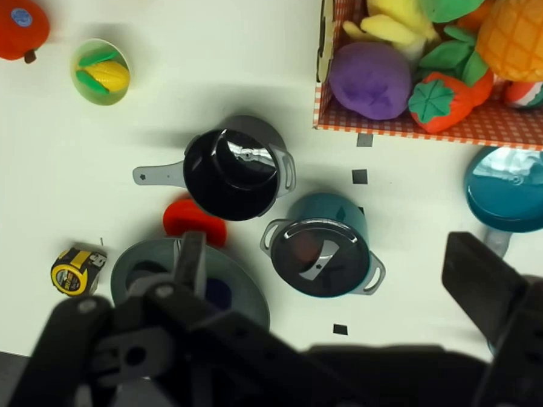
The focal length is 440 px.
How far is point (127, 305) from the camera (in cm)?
11.7
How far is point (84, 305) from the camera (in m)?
0.11
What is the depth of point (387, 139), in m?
0.53
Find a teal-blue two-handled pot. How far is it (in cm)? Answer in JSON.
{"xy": [314, 241], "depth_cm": 50.8}
